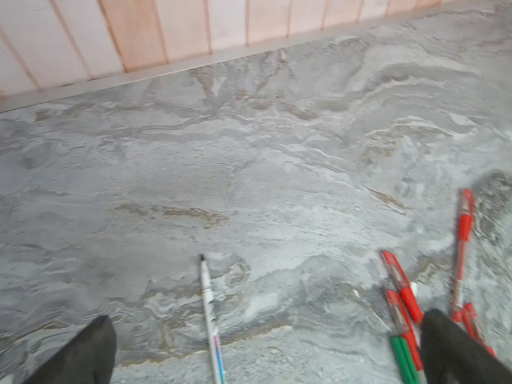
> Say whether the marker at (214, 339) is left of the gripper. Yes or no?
yes
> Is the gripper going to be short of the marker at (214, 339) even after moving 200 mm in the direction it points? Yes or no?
no
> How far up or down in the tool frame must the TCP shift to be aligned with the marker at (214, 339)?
down by 177 mm
